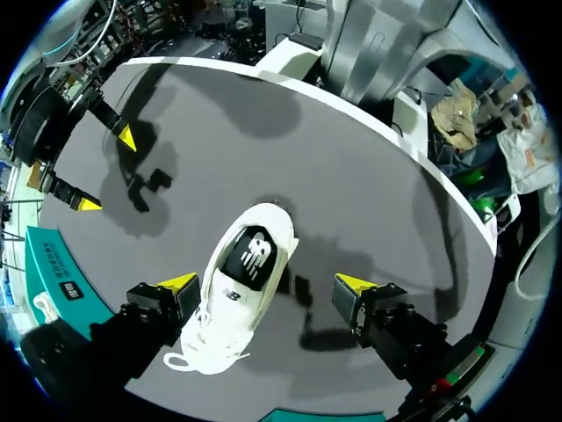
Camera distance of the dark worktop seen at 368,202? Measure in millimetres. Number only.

297

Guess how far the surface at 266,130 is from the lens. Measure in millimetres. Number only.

313

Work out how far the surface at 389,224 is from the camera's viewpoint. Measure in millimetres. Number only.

292

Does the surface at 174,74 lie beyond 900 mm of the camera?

No.

